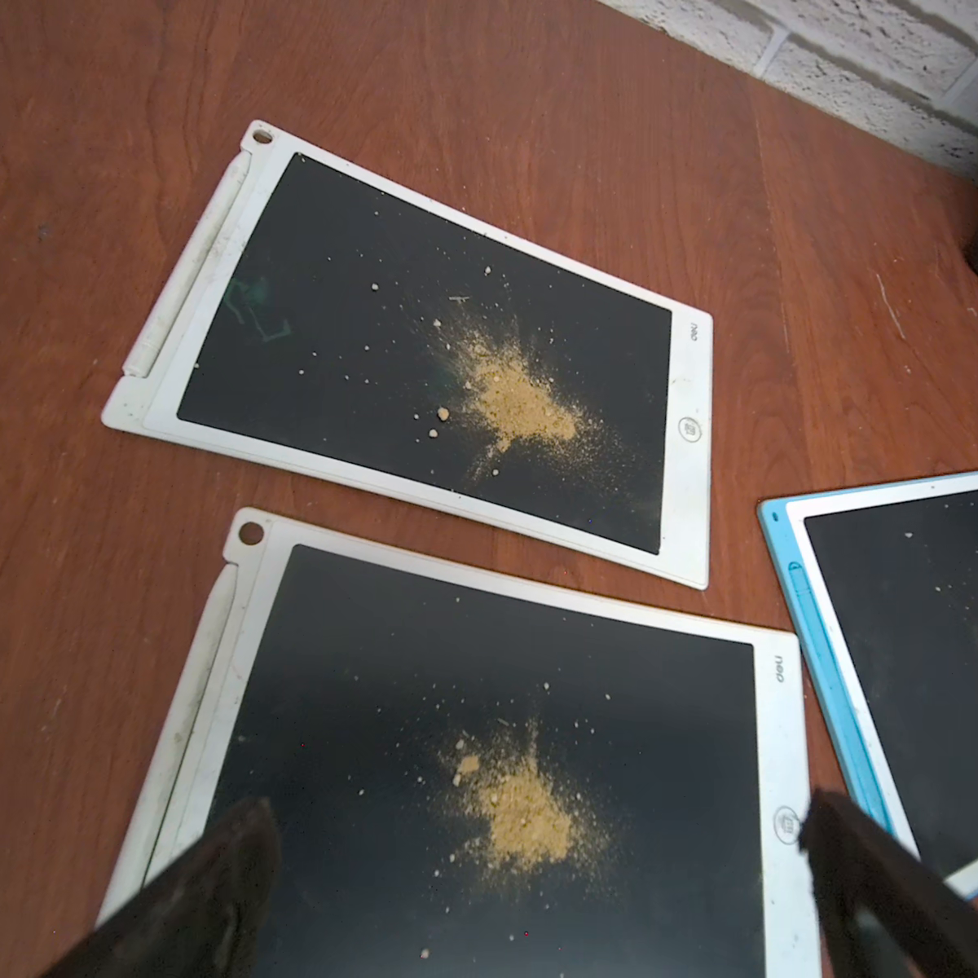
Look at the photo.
As far as I can tell, the drawing tablet located at x=370, y=344 is 240 mm from the camera.
Measured along its longest side, the drawing tablet located at x=370, y=344 is about 251 mm.
